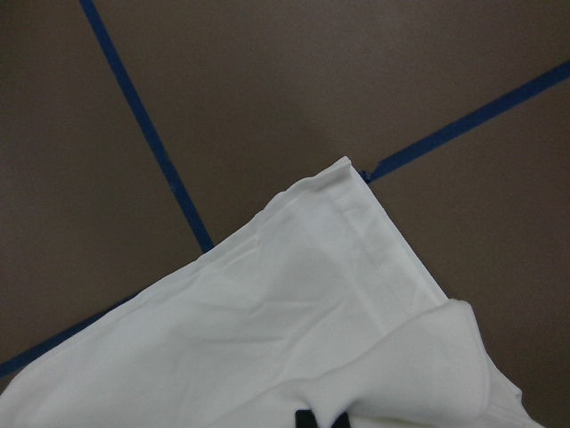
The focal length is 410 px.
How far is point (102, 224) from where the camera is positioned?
0.316 m

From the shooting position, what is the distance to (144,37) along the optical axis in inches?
12.49

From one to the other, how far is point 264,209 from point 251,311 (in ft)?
0.237

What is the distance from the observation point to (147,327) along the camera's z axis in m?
0.305

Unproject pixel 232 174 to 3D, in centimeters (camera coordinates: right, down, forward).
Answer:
(-3.9, -2.8, 30.0)

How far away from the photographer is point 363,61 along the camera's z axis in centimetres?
28.6

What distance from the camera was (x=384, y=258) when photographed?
275 mm

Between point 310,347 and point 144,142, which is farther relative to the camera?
point 144,142

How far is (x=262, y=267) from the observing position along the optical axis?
0.291 metres

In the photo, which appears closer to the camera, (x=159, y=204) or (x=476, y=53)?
(x=476, y=53)

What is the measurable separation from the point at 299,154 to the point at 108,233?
15.8cm

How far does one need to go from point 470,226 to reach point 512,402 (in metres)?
0.113

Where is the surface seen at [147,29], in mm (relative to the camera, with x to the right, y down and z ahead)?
(-107, -141, 317)

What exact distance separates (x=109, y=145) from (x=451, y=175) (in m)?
0.252

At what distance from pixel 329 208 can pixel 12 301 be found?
0.263 meters

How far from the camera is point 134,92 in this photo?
31.7 centimetres

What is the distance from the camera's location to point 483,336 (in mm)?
265

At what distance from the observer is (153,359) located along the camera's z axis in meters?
0.303

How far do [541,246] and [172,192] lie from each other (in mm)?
255

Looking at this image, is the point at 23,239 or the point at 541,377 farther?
the point at 23,239

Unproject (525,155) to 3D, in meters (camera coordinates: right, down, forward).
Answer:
(0.155, -0.037, 0.267)
